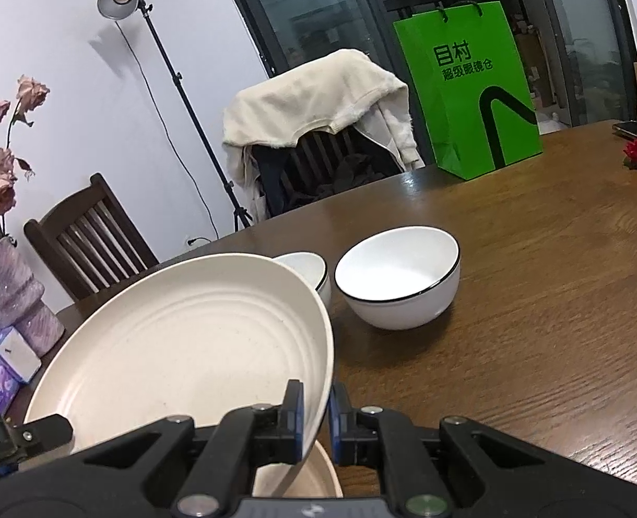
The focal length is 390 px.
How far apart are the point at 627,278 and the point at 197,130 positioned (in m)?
1.711

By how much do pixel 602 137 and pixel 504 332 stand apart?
1.781ft

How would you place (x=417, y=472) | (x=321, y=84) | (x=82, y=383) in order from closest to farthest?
(x=417, y=472) → (x=82, y=383) → (x=321, y=84)

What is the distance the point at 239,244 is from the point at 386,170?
2.799 ft

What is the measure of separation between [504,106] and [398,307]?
17.35 inches

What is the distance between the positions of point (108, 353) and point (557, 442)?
0.293m

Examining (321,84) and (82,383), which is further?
(321,84)

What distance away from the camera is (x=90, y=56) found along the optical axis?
1.288m

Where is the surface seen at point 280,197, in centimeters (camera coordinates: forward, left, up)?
(139.4, 13.8, 22.4)

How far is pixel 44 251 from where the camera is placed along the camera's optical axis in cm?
83.0

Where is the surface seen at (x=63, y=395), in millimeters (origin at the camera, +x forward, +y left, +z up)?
(187, 154, -78)

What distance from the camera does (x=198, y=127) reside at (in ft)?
5.342

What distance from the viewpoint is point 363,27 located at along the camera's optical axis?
1781mm

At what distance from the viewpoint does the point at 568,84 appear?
1910mm

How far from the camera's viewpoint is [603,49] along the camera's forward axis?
175.0 centimetres

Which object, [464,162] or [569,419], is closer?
[569,419]

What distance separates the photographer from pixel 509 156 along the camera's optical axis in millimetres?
570

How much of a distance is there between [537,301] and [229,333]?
0.877 feet

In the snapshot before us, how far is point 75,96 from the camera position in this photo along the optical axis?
1147mm

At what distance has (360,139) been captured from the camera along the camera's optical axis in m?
1.359

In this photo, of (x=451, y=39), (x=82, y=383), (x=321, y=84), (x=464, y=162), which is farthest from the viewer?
(x=321, y=84)

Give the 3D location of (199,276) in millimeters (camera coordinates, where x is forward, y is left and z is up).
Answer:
(224, 71, -9)
